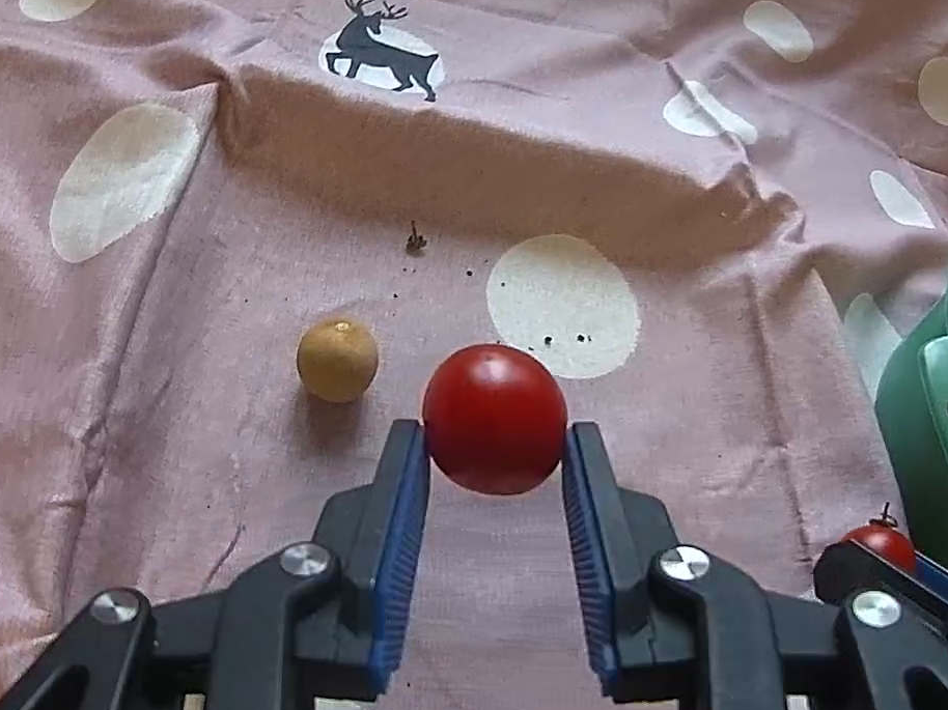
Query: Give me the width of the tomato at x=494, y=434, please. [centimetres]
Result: 2.7 cm or so.
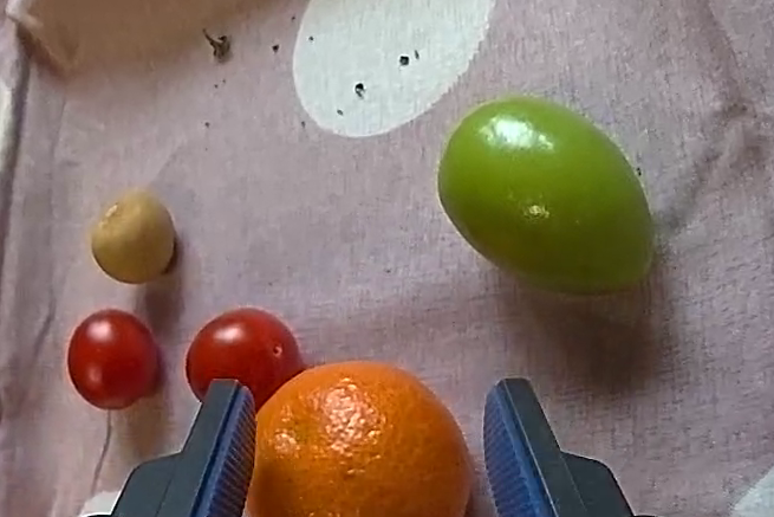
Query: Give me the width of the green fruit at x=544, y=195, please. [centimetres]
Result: 3.2 cm or so.
